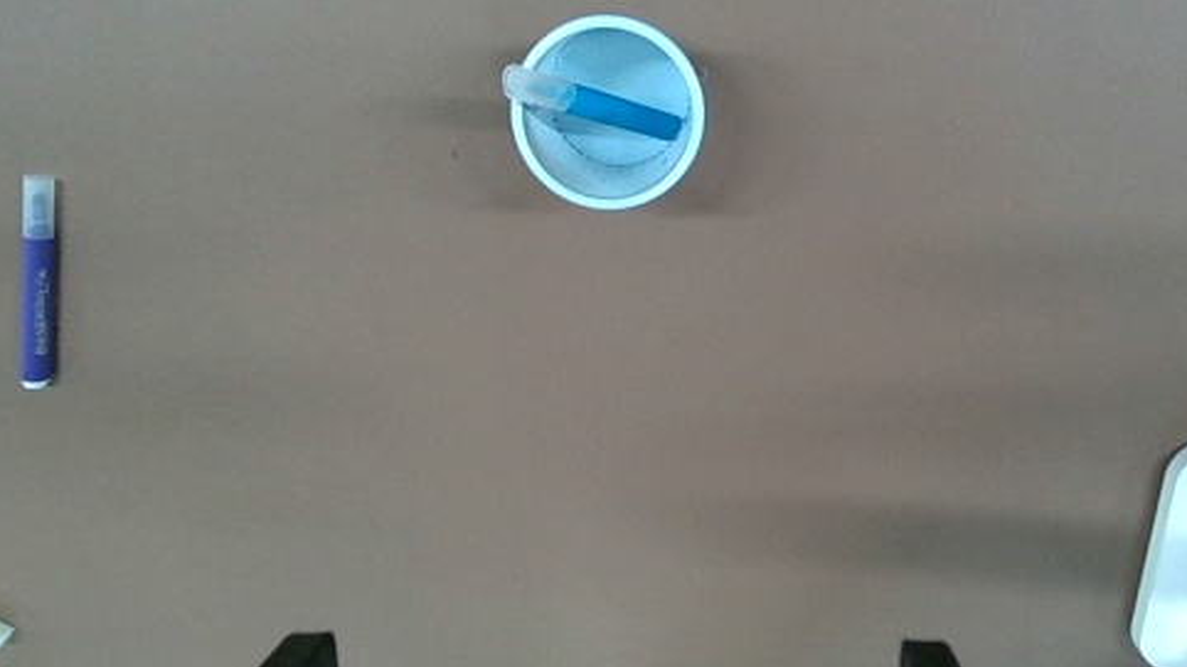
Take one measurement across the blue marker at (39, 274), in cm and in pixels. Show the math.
True size ≈ 13.0 cm
Edge pixels: (38, 387), (41, 176)
Size in pixels = √((41 − 38)² + (387 − 176)²) = 211 px
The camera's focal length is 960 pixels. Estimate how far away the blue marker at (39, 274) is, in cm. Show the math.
Distance = focal length × true size / size in pixels = 960 × 13.0 / 211 = 59.1 cm
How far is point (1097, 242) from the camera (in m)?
0.56
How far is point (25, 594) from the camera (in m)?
0.64
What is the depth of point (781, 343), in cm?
58.1
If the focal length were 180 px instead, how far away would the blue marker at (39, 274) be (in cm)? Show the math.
Distance = focal length × true size / size in pixels = 180 × 13.0 / 211 = 11.1 cm
